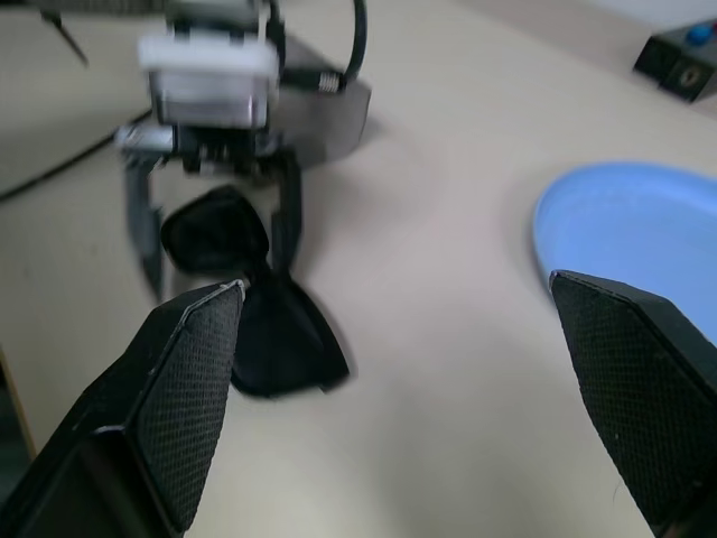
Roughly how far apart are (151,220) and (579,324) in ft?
0.666

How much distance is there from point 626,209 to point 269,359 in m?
0.275

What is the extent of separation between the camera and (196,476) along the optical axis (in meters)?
0.071

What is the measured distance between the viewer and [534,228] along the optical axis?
27.5 cm

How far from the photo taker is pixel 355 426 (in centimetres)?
20.6

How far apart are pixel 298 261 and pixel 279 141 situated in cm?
7.1

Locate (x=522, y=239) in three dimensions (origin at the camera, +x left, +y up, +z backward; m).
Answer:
(-0.113, 0.020, -0.297)

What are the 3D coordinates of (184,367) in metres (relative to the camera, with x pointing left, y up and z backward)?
(0.027, -0.015, -0.069)

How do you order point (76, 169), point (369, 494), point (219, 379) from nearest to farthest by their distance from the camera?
point (219, 379), point (369, 494), point (76, 169)

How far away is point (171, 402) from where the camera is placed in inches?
2.55

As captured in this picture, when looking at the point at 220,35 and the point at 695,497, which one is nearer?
the point at 695,497

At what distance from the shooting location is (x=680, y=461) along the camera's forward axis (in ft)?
0.202

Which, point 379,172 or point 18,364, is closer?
point 18,364

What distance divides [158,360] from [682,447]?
75mm

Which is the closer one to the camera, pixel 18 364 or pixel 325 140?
pixel 18 364

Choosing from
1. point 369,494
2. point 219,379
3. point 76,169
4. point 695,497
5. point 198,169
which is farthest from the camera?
point 76,169

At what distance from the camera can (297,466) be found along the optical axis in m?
0.193

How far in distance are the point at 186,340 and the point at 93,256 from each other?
0.232 metres

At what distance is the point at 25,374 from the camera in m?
0.213

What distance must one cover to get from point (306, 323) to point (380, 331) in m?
0.040

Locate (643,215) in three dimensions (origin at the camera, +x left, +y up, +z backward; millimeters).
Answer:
(-209, 38, -317)

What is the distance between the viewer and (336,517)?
180 mm

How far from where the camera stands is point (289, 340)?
0.230 m
